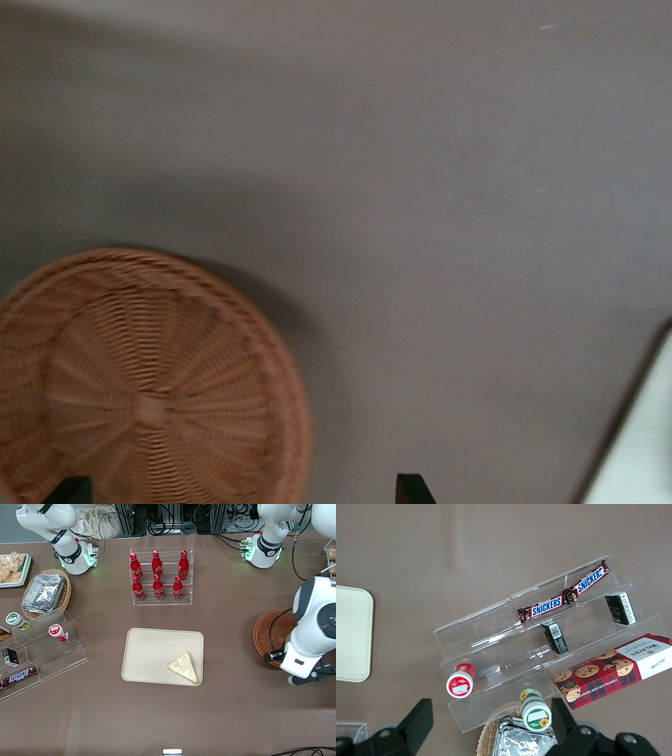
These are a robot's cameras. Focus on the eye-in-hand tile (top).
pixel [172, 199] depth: 45.2 cm
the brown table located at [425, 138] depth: 42.6 cm
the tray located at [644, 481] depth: 43.8 cm
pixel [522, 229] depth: 42.8 cm
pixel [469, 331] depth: 44.2 cm
